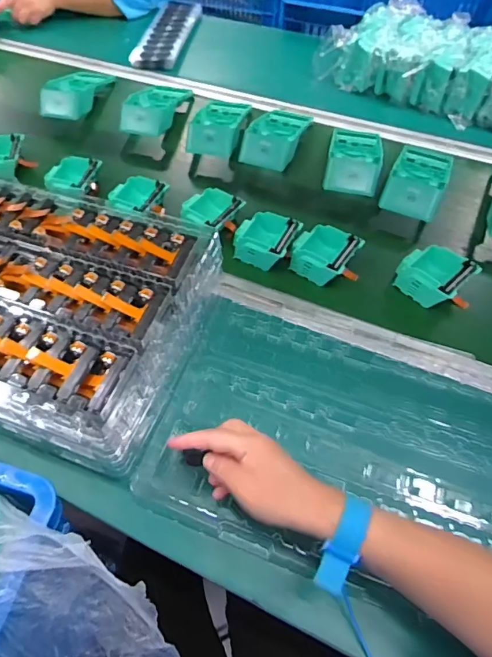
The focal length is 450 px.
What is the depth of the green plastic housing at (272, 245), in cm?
64.0
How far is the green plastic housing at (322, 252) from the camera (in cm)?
62.4
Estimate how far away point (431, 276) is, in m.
0.581
